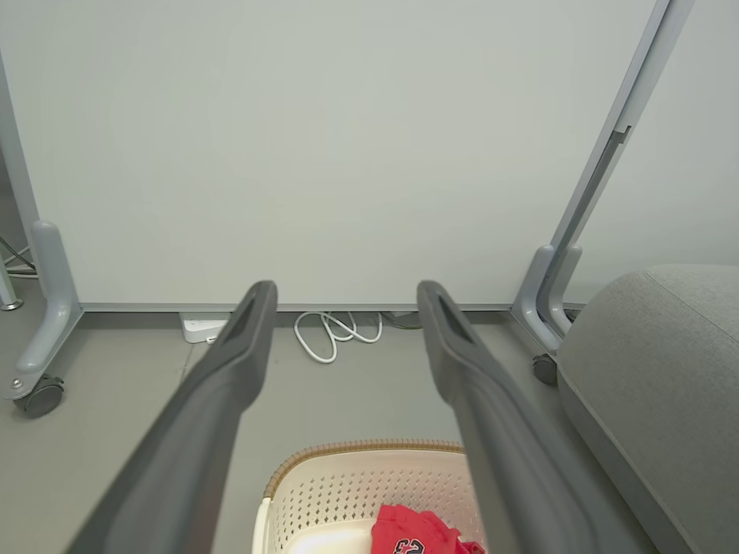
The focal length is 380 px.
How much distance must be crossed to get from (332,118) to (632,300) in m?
0.53

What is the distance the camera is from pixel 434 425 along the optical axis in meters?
0.68

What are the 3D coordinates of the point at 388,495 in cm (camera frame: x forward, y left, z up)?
(49.2, -2.4, -28.3)

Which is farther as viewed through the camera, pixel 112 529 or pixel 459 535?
pixel 459 535

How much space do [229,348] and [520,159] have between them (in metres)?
0.72

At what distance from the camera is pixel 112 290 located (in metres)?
0.67

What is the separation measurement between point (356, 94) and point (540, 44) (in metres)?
0.30

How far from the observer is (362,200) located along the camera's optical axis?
26.37 inches

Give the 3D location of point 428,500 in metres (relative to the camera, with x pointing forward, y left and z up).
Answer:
(0.500, -0.077, -0.295)

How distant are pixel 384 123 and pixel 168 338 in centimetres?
58.3

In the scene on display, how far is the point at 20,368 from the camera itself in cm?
54.1

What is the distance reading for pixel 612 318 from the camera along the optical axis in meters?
0.58

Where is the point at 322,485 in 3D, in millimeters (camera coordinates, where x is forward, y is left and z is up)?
(455, 58, -252)

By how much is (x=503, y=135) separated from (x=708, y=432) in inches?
20.08

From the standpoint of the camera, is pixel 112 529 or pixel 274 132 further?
pixel 274 132

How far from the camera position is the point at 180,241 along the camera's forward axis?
64.3cm

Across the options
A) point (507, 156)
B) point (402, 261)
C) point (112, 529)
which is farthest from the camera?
point (402, 261)

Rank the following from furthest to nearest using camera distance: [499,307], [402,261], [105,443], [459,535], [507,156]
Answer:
1. [499,307]
2. [402,261]
3. [507,156]
4. [105,443]
5. [459,535]

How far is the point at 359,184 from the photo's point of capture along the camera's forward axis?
65.1cm

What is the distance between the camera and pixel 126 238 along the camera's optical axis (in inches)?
24.42

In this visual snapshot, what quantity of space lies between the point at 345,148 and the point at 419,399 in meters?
0.48

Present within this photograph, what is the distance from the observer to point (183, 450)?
0.06 m

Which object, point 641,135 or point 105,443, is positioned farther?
point 641,135
